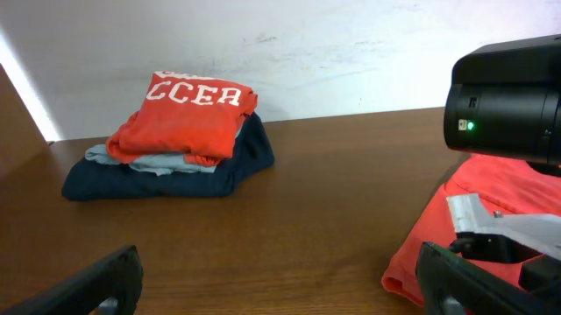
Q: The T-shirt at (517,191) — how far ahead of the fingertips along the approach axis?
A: 23.0 cm
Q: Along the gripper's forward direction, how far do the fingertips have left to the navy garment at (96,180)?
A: 28.2 cm
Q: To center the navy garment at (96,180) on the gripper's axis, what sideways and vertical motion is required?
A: left by 26.8 cm and down by 13.8 cm
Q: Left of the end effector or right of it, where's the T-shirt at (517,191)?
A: right
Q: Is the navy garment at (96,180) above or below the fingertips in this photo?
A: above
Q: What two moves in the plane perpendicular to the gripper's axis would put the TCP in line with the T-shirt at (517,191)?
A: right by 29.8 cm and down by 12.2 cm
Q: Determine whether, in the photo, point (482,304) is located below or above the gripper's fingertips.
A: below
